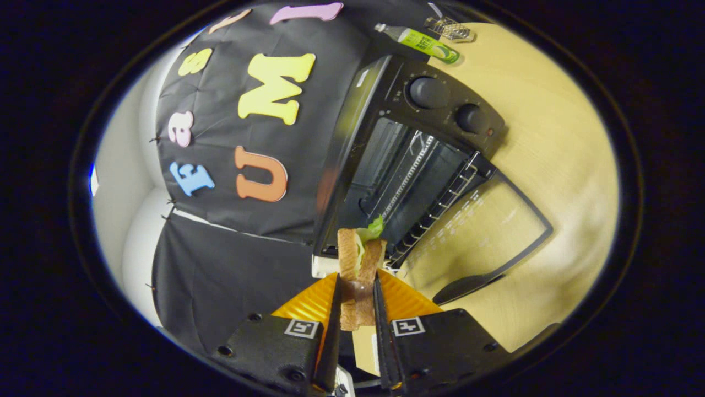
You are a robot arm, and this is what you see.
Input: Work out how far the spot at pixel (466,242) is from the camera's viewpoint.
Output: 23.1 centimeters
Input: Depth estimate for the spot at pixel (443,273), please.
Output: 25.7 centimeters
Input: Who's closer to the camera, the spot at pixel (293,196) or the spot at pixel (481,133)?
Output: the spot at pixel (481,133)
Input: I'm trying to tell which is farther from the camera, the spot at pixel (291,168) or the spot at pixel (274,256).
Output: the spot at pixel (274,256)
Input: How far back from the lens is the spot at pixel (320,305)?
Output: 8.6 centimeters
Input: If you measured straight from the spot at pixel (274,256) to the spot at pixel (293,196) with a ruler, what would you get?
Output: 41.5 centimeters
